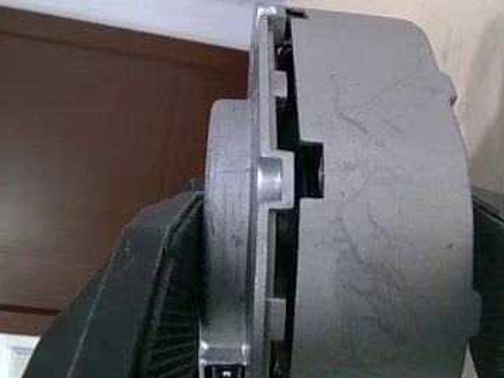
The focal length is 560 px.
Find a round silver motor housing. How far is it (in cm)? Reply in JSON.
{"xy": [341, 309], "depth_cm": 7.9}
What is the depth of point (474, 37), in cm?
19.8
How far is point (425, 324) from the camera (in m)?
0.080
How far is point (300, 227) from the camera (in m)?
0.079
